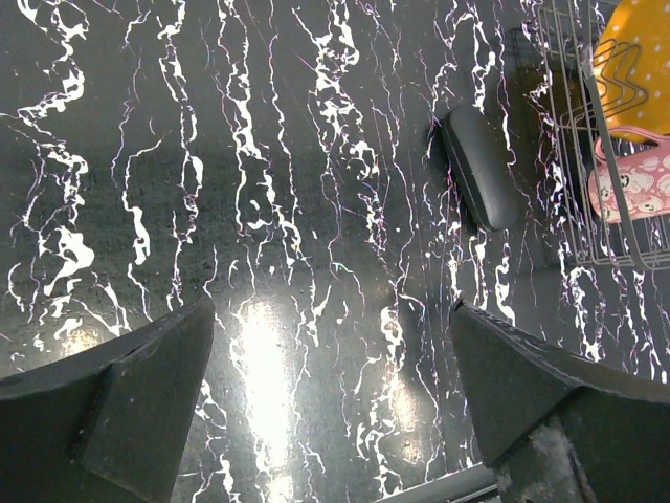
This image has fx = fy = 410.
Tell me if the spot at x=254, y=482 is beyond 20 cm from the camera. yes
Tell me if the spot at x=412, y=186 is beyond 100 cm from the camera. no
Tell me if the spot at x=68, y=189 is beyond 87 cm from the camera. no
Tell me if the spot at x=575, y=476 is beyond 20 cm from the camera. no
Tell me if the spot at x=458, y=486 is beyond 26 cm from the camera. yes
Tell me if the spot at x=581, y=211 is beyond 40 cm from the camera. yes
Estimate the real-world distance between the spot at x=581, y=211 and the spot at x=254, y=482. around 56.2 cm
